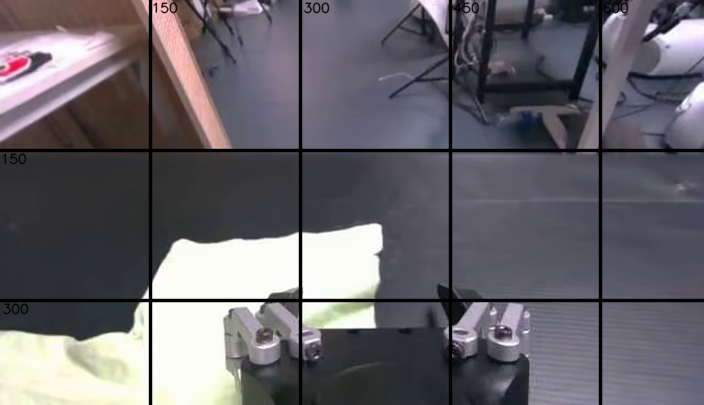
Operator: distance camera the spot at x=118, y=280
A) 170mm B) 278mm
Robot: B
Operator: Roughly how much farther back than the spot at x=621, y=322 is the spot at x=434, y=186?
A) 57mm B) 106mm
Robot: B
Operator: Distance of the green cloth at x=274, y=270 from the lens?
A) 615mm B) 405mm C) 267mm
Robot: C
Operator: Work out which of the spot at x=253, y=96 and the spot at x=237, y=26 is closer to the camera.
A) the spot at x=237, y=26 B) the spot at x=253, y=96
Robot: B
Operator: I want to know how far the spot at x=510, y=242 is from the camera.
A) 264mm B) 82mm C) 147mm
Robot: A
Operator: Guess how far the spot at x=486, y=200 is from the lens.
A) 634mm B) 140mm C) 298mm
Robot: C
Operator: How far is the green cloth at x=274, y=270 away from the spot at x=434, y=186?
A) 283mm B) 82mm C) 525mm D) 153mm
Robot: D
